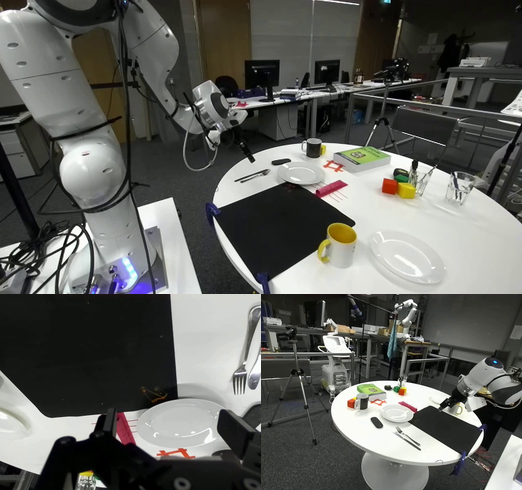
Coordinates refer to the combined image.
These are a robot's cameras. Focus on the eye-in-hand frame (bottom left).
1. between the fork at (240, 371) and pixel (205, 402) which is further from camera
pixel (205, 402)
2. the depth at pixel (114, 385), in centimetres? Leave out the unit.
42.1
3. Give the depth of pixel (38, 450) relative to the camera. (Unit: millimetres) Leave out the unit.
719
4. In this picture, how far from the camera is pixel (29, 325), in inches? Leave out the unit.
12.7
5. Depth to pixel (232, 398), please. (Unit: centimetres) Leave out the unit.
43.5
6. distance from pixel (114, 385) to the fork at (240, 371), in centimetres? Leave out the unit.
26.0
